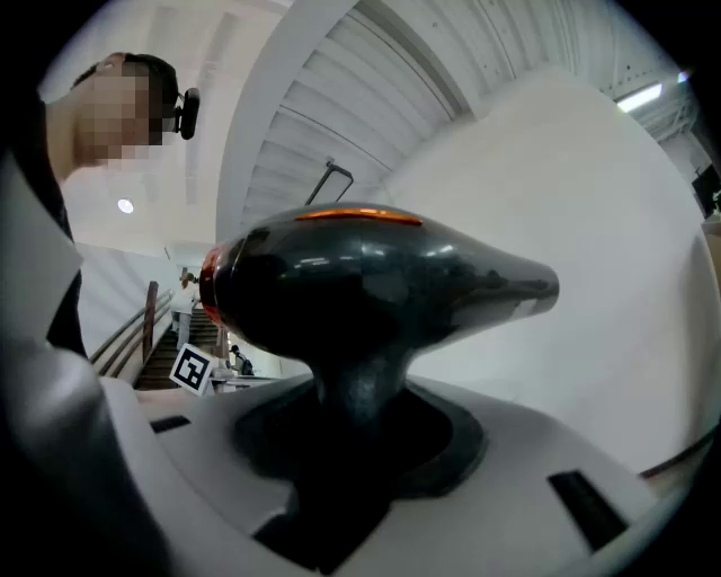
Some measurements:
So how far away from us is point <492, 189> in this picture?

81.8 centimeters

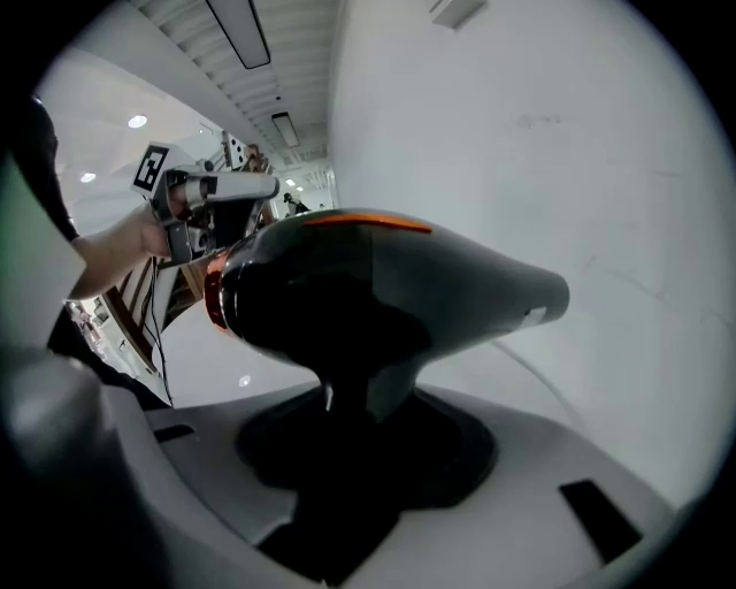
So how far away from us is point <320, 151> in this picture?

291.5 centimeters

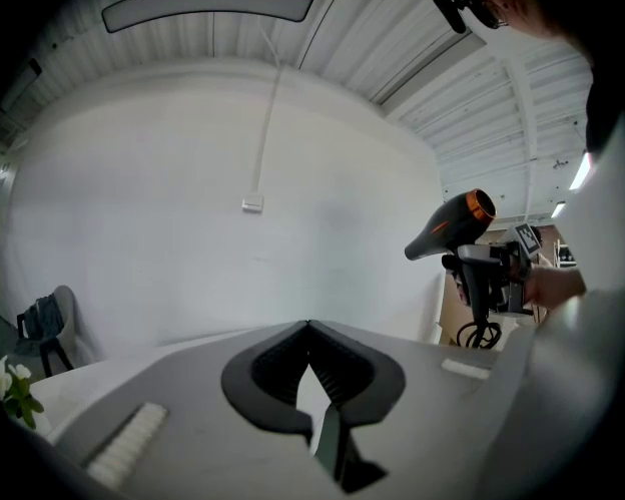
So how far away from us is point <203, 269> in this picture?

58.3 centimeters

